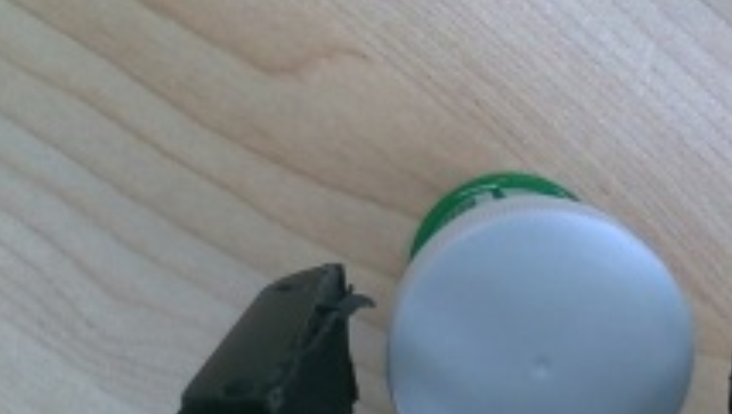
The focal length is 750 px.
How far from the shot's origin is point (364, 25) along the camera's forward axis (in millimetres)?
140

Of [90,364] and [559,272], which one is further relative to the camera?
[90,364]

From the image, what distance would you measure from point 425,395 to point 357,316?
49 millimetres

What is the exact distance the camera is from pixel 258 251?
149 mm

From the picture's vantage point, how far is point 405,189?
0.144 m

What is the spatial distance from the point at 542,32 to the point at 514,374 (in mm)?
68

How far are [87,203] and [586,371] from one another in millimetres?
100

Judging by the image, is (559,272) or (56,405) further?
(56,405)

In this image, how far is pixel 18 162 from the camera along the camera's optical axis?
15.1 centimetres

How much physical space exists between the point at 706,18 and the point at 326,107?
0.237 ft

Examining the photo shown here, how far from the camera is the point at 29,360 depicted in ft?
0.514

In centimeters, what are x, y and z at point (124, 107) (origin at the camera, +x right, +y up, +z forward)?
(-4.3, 1.8, 14.7)

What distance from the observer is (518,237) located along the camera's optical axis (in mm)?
96

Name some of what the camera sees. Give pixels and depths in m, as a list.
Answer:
- small bottle [538, 367]: 0.097 m

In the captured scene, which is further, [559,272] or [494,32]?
[494,32]

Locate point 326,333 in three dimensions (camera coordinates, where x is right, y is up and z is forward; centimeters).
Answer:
(-0.4, -1.4, 8.5)

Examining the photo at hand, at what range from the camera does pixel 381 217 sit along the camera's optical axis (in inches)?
5.71

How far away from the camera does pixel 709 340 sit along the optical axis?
0.142 m
